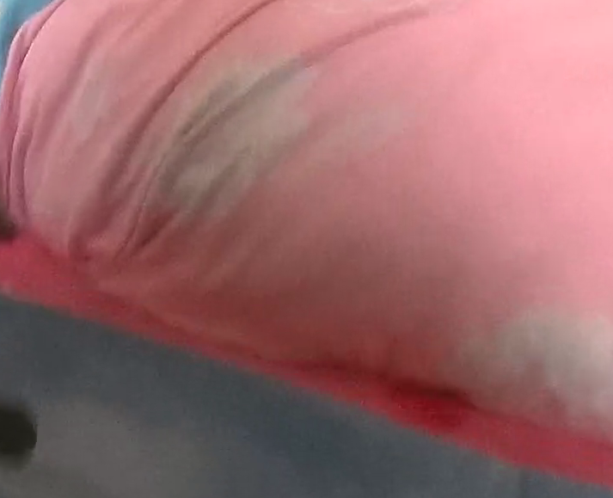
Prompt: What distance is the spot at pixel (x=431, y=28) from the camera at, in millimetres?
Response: Roughly 329 millimetres.

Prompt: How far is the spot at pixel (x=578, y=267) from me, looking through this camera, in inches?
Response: Roughly 11.2 inches.

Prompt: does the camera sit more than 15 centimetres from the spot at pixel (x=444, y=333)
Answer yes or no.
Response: Yes.

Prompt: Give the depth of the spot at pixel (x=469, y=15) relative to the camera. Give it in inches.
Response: Roughly 13.1 inches.

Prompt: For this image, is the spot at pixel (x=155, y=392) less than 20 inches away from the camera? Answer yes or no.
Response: Yes.

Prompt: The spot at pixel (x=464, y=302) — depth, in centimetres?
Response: Roughly 30.3 centimetres.

